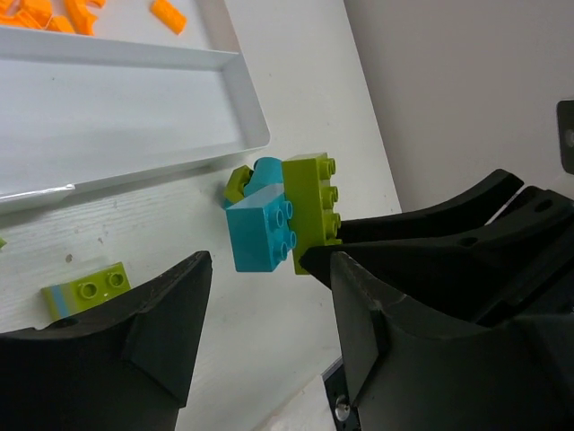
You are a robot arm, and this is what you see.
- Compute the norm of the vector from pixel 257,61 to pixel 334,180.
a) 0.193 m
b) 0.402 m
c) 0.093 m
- a
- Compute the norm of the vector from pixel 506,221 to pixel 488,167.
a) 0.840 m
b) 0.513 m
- b
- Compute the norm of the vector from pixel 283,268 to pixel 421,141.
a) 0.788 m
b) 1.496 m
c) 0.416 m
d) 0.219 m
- c
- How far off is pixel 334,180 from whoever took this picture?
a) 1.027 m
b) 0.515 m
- b
